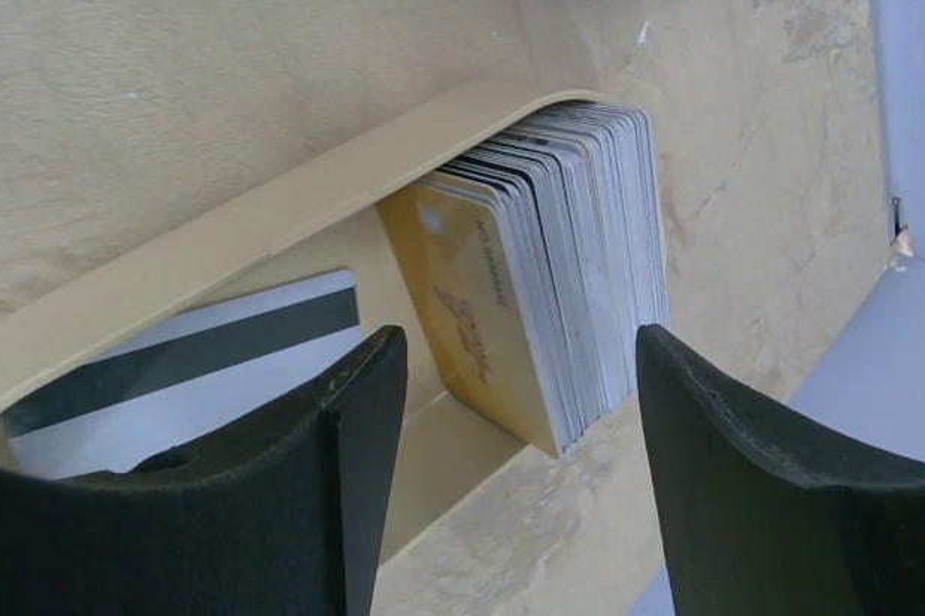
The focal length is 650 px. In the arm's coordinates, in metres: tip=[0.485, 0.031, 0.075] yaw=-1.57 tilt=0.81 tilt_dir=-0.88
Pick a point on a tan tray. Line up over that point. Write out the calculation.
Tan tray: pixel (297, 228)
Going straight down, the gripper lands at: (428, 278)
Error right in the picture ≈ -0.039 m
Error up in the picture ≈ 0.029 m
Picture right, in the arm's axes = (cos(yaw), sin(yaw)) = (cos(-1.57), sin(-1.57)) = (0.001, -1.000)
Picture up, in the arm's axes = (-sin(yaw), cos(yaw)) = (1.000, 0.001)
Move = error right × picture right + error up × picture up = -0.039 × (0.001, -1.000) + 0.029 × (1.000, 0.001) = (0.029, 0.039) m
Target = tip + move = (0.485, 0.031) + (0.029, 0.039) = (0.514, 0.070) m
Distance to move = √(0.029² + 0.039²) = 0.049 m
Lined up already (within 0.02 m)? 0.049 ≥ 0.02, so no
